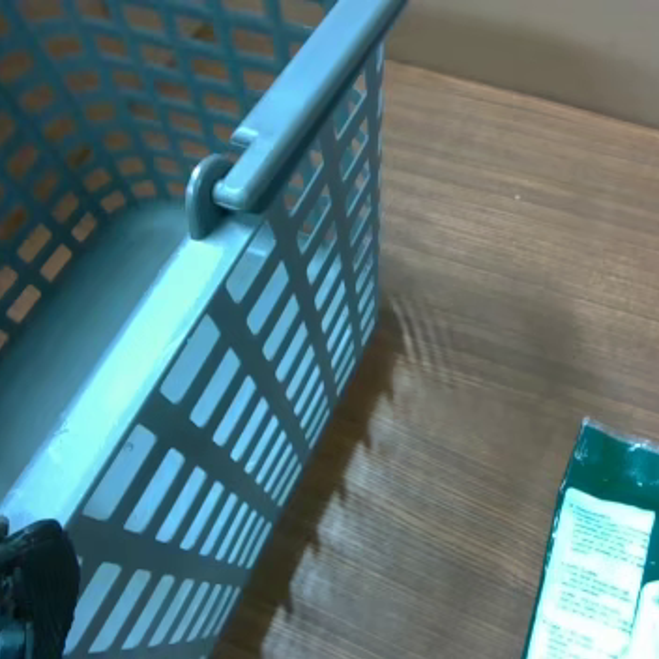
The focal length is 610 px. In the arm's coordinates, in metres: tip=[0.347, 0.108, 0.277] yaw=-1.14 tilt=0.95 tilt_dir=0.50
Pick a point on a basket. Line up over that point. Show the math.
Basket: at (87, 311)
Going straight down, the gripper lands at: (440, 634)
Offset right in the image: about -0.247 m
Offset up in the image: about 0.208 m
Image right, in the arm's axes = (cos(yaw), sin(yaw)) = (cos(-1.14), sin(-1.14)) = (0.418, -0.909)
Image up, in the arm's axes = (-sin(yaw), cos(yaw)) = (0.909, 0.418)
Move = offset right * image right + offset up * image up = -0.247 * (0.418, -0.909) + 0.208 * (0.909, 0.418) = (0.086, 0.311) m
Target = tip + move = (0.347, 0.108) + (0.086, 0.311) = (0.433, 0.419) m
Distance to move = sqrt(0.086^2 + 0.311^2) = 0.323 m
Already lined up (within 0.02 m)? 0.323 >= 0.02, so no
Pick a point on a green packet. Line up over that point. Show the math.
Green packet: at (648, 498)
Going straight down, the gripper lands at: (440, 634)
Offset right in the image: about 0.126 m
Offset up in the image: about 0.072 m
Image right, in the arm's axes = (cos(yaw), sin(yaw)) = (cos(-1.14), sin(-1.14)) = (0.418, -0.909)
Image up, in the arm's axes = (-sin(yaw), cos(yaw)) = (0.909, 0.418)
Move = offset right * image right + offset up * image up = 0.126 * (0.418, -0.909) + 0.072 * (0.909, 0.418) = (0.118, -0.084) m
Target = tip + move = (0.347, 0.108) + (0.118, -0.084) = (0.465, 0.024) m
Distance to move = sqrt(0.118^2 + (-0.084)^2) = 0.145 m
Already lined up (within 0.02 m)? 0.145 >= 0.02, so no
